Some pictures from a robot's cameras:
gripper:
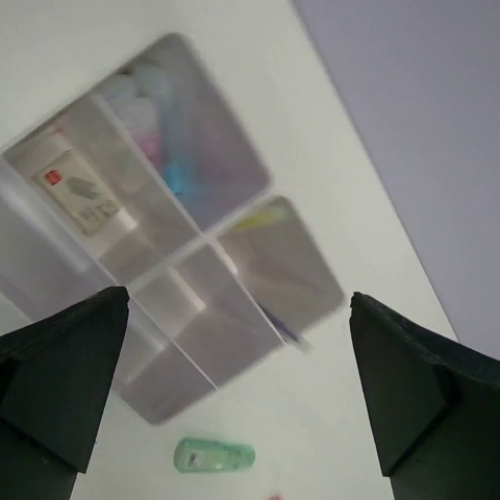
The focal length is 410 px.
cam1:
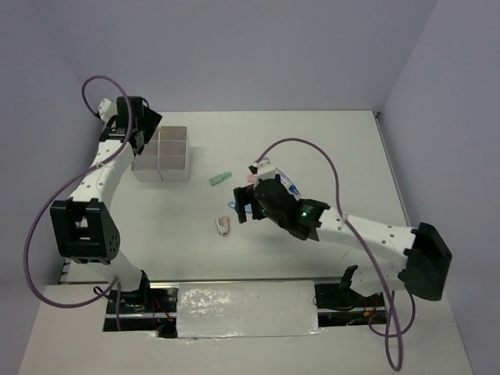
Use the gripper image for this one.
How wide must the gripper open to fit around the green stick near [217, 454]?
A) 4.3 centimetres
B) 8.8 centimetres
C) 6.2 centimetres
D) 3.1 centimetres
D)
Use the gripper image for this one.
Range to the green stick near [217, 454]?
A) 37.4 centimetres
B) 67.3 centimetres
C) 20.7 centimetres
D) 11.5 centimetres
A)
